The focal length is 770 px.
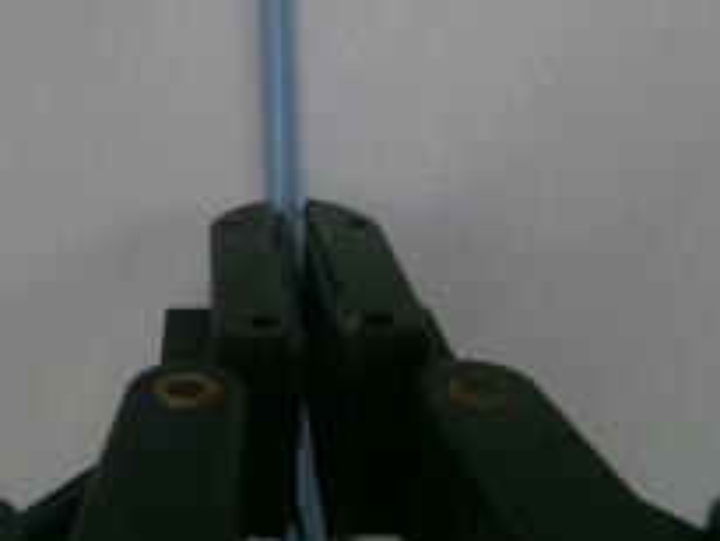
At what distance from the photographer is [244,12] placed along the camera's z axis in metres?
0.114

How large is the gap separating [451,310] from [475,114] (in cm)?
3.0

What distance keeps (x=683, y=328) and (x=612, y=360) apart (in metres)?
0.011

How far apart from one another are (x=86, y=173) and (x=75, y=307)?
2.0 cm

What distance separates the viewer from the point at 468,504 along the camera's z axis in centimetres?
5.8

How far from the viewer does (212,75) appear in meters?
0.113

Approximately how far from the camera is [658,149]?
121 millimetres

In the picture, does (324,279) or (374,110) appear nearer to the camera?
(324,279)

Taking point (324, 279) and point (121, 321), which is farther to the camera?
point (121, 321)

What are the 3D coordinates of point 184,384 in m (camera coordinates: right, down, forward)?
(-0.015, 0.010, 0.064)

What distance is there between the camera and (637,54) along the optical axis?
0.122 meters

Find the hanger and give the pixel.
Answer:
(275, 68)

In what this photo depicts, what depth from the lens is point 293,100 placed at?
11.4 centimetres

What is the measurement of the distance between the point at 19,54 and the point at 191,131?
1.17 inches

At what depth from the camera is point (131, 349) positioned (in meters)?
0.107

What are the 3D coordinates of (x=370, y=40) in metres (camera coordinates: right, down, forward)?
(0.001, -0.035, 0.117)

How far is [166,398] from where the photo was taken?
6.2cm
